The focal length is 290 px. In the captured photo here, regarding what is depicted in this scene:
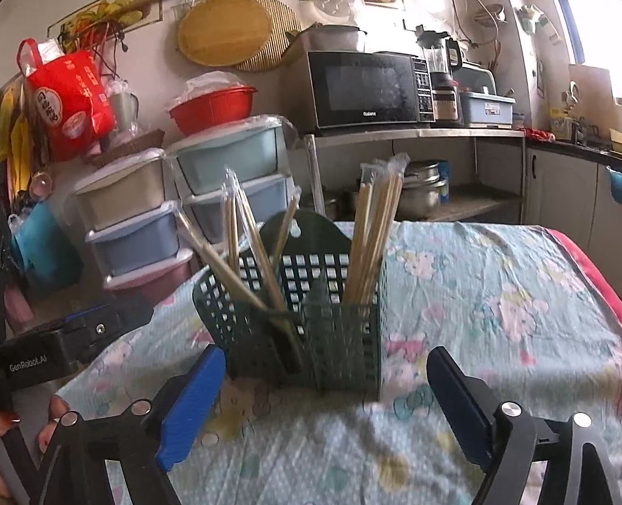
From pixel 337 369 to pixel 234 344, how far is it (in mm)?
104

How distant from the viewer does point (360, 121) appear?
32.18 inches

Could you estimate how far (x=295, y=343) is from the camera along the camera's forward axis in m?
0.239

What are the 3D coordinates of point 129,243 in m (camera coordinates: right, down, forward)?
(-0.551, -0.039, 0.736)

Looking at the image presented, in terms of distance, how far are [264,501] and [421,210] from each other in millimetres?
1020

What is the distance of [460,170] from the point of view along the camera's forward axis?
4.738 ft

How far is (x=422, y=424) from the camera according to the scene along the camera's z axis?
0.196 meters

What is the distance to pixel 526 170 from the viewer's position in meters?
1.120

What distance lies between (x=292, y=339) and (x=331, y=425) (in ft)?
0.280

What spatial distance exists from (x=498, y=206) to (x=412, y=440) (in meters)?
1.283

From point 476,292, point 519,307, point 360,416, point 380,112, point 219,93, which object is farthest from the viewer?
point 380,112

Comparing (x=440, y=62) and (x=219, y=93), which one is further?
(x=440, y=62)

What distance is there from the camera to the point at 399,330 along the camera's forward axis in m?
0.313

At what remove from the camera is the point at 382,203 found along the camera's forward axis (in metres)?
0.223

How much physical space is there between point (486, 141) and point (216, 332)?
168.9 cm

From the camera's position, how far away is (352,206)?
3.753 feet

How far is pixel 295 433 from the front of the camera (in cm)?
21.3

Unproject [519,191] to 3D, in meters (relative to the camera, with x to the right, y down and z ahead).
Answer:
(1.103, -0.355, 1.202)

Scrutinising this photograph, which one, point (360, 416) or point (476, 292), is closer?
point (360, 416)

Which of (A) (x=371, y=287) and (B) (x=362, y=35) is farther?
(B) (x=362, y=35)

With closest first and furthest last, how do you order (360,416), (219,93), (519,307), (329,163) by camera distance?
1. (360,416)
2. (519,307)
3. (219,93)
4. (329,163)

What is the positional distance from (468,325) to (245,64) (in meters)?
1.132

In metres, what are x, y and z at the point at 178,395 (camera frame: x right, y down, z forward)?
(-0.043, 0.045, 0.075)
